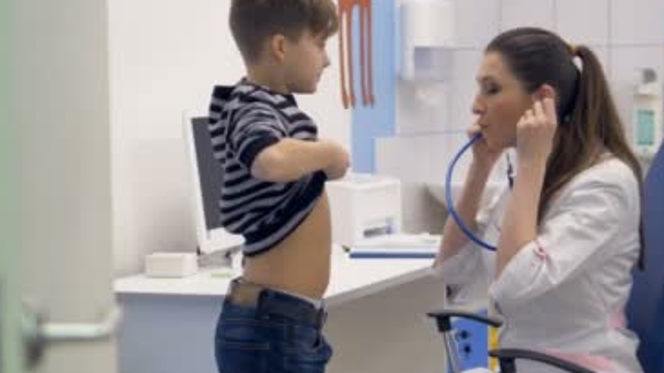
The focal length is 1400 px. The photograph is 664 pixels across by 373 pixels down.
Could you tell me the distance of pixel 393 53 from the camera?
4858 mm

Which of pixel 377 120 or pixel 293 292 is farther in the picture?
pixel 377 120

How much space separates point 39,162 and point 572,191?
1.31 m

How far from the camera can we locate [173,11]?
3442 millimetres

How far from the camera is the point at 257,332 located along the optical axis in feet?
7.44

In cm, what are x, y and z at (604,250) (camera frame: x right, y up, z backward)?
(44, -10, -224)

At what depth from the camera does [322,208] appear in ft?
7.72

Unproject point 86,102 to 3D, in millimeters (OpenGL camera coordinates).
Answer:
(-229, 78, -1307)

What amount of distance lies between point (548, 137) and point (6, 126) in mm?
1414

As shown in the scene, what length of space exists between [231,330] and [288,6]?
54 cm

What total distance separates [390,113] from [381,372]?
153cm

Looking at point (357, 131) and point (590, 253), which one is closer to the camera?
point (590, 253)

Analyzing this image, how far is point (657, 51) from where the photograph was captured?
5.08 m

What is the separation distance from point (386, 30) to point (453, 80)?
65 centimetres

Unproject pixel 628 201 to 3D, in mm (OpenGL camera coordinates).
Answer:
(476, -23, -2248)

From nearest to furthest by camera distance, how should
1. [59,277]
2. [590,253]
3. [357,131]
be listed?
1. [59,277]
2. [590,253]
3. [357,131]

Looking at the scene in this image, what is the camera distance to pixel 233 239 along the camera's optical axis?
3282 mm

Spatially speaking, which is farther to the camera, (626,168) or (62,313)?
(626,168)

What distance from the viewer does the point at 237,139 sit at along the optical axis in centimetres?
227

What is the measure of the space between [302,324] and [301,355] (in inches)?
2.0

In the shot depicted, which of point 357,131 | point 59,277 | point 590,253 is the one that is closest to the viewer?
point 59,277

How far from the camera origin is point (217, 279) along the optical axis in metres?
2.97

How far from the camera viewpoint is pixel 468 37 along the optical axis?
5.38 metres
